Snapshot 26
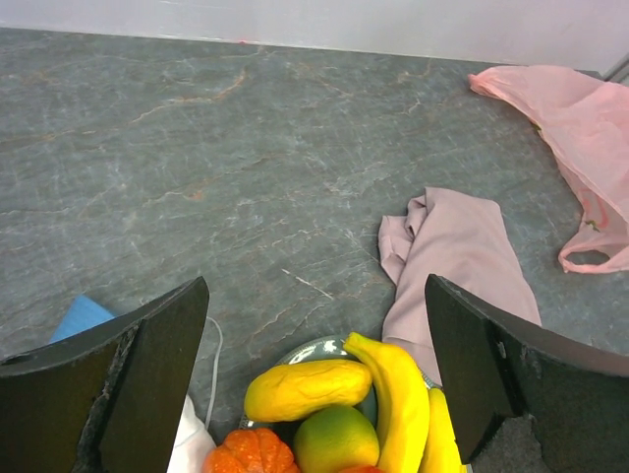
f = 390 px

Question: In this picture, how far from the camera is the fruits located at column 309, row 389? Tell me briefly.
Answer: The camera is 336 mm from the fruits located at column 309, row 389.

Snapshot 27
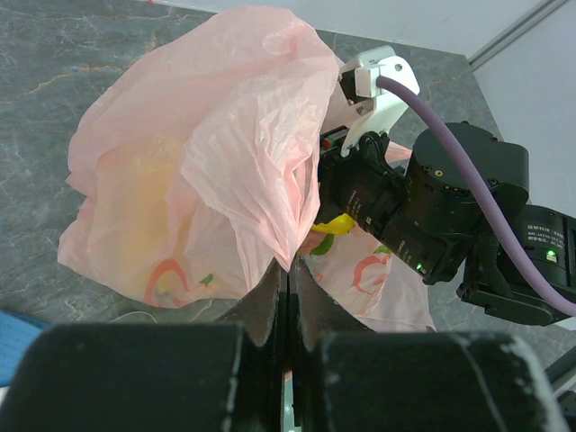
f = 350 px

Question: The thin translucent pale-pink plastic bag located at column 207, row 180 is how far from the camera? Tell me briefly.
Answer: 136 mm or so.

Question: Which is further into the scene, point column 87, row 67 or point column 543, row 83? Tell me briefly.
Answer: Point column 543, row 83 is farther.

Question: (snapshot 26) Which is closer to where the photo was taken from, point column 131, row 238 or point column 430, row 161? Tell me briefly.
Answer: That would be point column 131, row 238.

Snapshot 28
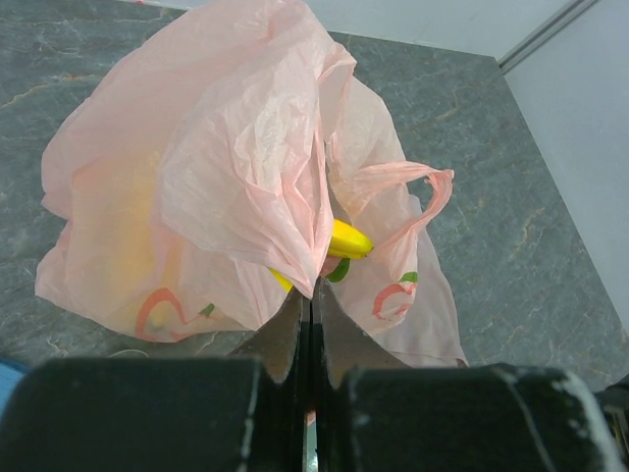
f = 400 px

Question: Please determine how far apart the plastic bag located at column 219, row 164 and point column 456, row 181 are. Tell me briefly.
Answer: Somewhere around 609 mm.

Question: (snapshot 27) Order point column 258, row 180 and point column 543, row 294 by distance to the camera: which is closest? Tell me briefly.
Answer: Pretty sure it's point column 258, row 180.

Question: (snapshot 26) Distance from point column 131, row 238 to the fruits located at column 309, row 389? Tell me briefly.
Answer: approx 248 mm

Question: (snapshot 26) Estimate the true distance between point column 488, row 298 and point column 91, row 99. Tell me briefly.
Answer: 549 mm or so.

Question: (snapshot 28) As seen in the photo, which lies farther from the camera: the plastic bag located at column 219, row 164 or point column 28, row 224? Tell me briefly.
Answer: Point column 28, row 224 is deeper.

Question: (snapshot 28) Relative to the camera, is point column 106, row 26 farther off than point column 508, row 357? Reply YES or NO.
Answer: NO

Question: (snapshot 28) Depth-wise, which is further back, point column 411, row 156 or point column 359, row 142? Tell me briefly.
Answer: That would be point column 411, row 156.

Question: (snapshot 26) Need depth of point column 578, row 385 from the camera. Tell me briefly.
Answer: About 62 mm from the camera.

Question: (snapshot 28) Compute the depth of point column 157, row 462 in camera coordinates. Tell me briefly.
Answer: 29 mm or so.

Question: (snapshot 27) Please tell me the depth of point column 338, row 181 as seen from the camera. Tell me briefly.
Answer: Point column 338, row 181 sits about 301 mm away.

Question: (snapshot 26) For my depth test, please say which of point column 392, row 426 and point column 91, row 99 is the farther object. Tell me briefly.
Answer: It would be point column 91, row 99.

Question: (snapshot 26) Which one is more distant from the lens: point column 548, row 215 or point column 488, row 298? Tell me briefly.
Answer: The farther one is point column 548, row 215.

